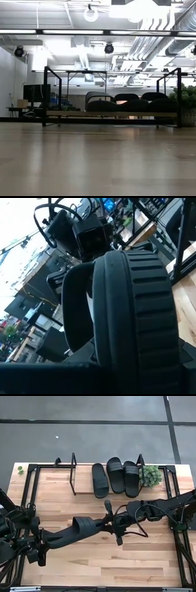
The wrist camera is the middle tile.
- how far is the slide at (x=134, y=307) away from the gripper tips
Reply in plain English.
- Measured at the fingertips, my distance to the slide at (x=134, y=307) is 4.7cm.
